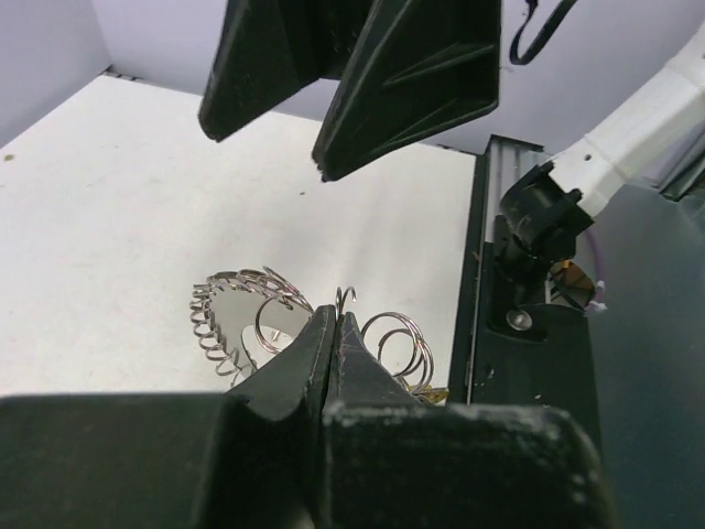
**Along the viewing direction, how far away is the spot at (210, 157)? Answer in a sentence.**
Its depth is about 66.9 cm.

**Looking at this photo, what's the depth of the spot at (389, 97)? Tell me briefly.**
About 16.1 cm from the camera.

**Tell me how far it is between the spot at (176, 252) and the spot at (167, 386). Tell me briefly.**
Around 18.0 cm, point to point.

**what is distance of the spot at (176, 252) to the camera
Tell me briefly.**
About 54.4 cm from the camera.

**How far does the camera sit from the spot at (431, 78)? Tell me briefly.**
Looks like 16.5 cm.

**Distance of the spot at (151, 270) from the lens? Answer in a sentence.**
It's 52.5 cm away.

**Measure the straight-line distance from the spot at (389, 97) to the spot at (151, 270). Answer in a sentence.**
I get 45.0 cm.

